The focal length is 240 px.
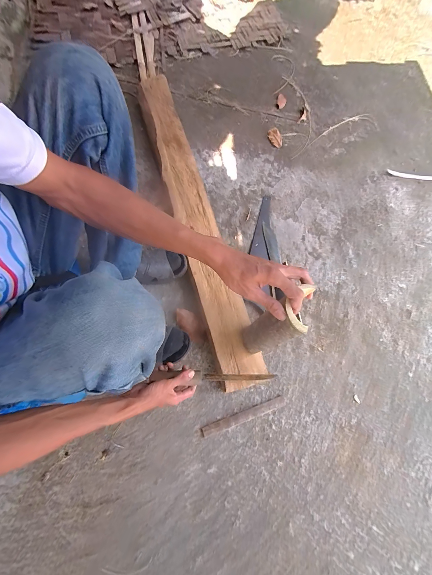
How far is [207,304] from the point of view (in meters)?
0.654

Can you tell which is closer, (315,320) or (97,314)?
(97,314)

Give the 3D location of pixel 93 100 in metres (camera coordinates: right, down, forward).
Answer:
(-0.164, -0.251, 0.316)

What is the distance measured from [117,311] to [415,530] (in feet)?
2.799

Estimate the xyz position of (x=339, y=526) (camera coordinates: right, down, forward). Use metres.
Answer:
(0.289, 0.559, 0.552)

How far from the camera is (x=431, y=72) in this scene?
1.035 metres

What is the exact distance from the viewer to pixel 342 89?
1008mm

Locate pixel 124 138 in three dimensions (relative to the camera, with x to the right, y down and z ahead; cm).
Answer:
(-15.1, -24.7, 38.9)

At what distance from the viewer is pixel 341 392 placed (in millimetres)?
645

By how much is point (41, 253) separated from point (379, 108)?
4.362 ft

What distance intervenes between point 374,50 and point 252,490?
5.823 feet

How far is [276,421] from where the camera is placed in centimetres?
61.4

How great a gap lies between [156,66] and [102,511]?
4.772 ft

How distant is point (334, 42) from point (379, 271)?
1.105 metres

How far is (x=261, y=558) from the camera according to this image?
0.522m

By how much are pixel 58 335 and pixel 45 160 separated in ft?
0.699

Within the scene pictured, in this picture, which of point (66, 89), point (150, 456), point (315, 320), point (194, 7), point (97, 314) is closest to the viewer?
point (97, 314)

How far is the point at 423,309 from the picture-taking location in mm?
732

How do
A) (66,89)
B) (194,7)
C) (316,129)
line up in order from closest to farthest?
(66,89)
(316,129)
(194,7)

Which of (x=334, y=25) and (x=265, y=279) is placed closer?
(x=265, y=279)

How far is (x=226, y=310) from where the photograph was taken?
0.644 meters

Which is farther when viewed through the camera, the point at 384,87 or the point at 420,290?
the point at 384,87

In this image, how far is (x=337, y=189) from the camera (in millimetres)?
853
